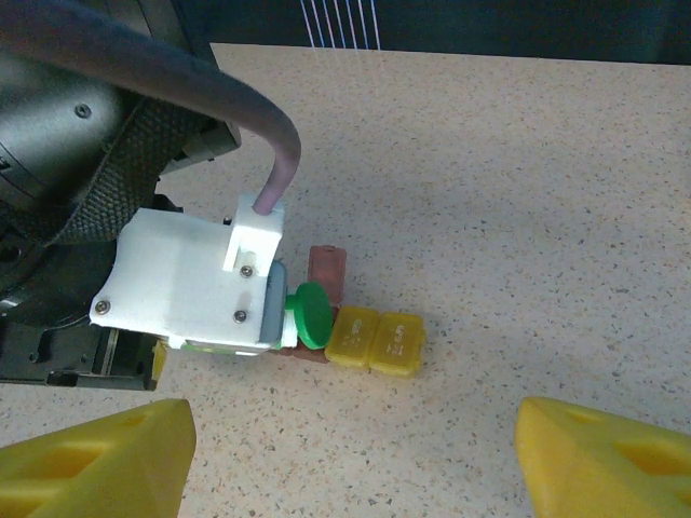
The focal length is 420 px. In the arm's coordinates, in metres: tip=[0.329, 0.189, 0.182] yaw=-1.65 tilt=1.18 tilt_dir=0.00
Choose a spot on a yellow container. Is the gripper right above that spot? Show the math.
Yellow container: at (376, 340)
Spot straight below the gripper: below the picture
Error right in the picture ≈ -0.014 m
Error up in the picture ≈ 0.104 m
Picture right, in the arm's axes = (cos(yaw), sin(yaw)) = (cos(-1.65), sin(-1.65)) = (-0.079, -0.997)
Picture up, in the arm's axes = (-sin(yaw), cos(yaw)) = (0.997, -0.079)
Move = error right * picture right + error up * picture up = -0.014 * (-0.079, -0.997) + 0.104 * (0.997, -0.079) = (0.105, 0.006) m
Goal = tip + move = (0.329, 0.189) + (0.105, 0.006) = (0.434, 0.195) m
Distance to move = sqrt(0.105^2 + 0.006^2) = 0.105 m
Lined up (within 0.02 m)? 0.105 >= 0.02, so no
